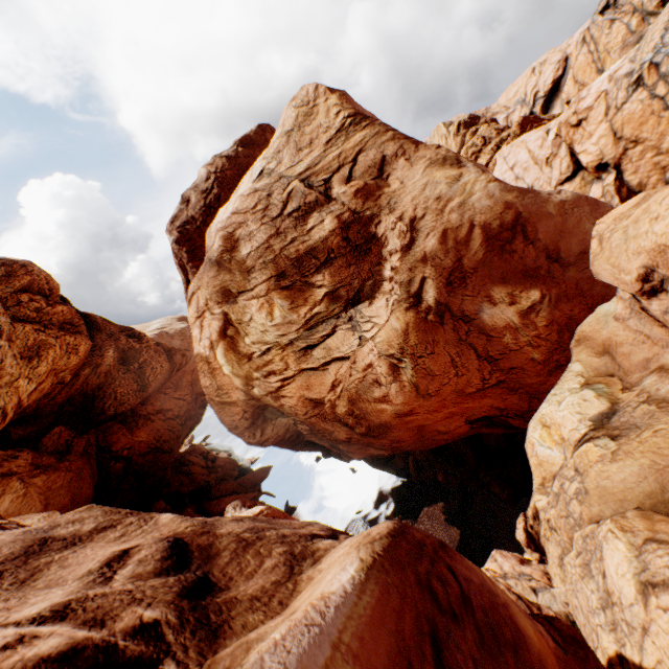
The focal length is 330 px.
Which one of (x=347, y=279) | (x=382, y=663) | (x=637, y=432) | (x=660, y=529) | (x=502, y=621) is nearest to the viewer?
(x=382, y=663)

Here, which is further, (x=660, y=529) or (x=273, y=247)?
(x=273, y=247)

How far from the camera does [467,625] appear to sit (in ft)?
12.5

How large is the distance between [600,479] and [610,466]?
1.63 feet

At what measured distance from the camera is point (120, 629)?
267 centimetres

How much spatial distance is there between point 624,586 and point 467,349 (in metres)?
11.7

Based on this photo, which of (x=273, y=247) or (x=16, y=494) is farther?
(x=16, y=494)

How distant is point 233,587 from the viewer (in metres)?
3.70

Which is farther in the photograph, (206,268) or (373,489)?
(373,489)

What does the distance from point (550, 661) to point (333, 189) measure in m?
22.1

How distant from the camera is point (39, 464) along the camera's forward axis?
26969 millimetres

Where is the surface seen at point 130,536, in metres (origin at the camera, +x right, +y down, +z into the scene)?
(-3.09, 3.06, 5.05)

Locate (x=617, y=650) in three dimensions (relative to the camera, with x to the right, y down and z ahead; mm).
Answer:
(5785, 6469, 6844)

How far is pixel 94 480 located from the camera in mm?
31359

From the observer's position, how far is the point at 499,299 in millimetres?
17344

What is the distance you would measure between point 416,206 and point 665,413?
14.4m

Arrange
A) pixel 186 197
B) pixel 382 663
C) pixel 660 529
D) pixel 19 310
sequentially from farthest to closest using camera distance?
pixel 186 197
pixel 19 310
pixel 660 529
pixel 382 663

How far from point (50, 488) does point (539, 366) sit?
35.9 meters

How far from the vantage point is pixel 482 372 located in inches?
688

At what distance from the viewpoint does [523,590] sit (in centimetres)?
1212

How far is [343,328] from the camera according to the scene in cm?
1944

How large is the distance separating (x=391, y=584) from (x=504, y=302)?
16657mm

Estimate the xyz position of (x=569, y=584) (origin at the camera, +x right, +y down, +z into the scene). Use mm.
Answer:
(6736, 7186, 9602)
